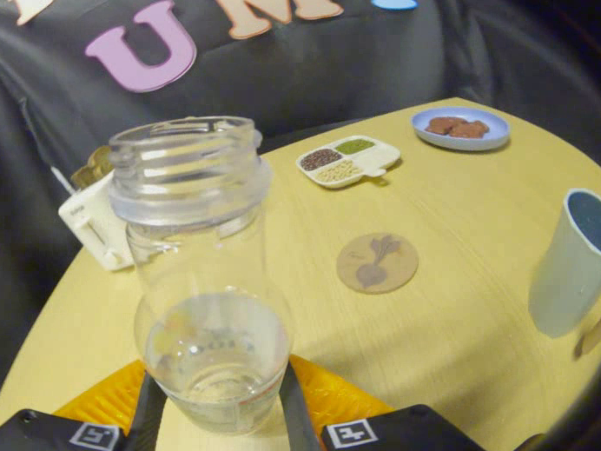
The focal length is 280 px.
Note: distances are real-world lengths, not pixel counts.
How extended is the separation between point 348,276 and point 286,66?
2.054 ft

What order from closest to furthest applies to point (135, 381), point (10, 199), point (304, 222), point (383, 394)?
1. point (135, 381)
2. point (383, 394)
3. point (304, 222)
4. point (10, 199)

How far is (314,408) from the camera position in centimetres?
8.8

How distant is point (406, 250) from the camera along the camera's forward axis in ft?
0.92

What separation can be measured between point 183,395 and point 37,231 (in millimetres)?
760

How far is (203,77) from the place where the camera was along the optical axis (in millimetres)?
589

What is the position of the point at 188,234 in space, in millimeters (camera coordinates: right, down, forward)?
(-28, 2, 68)

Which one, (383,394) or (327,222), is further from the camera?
(327,222)

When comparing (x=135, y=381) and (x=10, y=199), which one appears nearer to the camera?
(x=135, y=381)

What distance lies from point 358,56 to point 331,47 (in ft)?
0.26

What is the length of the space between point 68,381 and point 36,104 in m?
0.81

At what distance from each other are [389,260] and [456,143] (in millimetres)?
280

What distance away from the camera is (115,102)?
21.85 inches

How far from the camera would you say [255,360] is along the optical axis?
0.09 m

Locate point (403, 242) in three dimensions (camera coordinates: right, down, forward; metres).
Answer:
(0.110, 0.019, 0.288)

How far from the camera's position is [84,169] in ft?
1.09

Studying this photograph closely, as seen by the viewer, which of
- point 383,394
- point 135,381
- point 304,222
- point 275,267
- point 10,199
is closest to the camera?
point 135,381

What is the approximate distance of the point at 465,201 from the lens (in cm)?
32.0

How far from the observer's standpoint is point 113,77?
516 mm

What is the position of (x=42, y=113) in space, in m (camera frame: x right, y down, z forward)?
(-0.668, -0.392, 0.485)

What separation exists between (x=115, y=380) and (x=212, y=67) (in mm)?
733

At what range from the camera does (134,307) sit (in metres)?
0.29

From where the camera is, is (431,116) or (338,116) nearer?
(431,116)
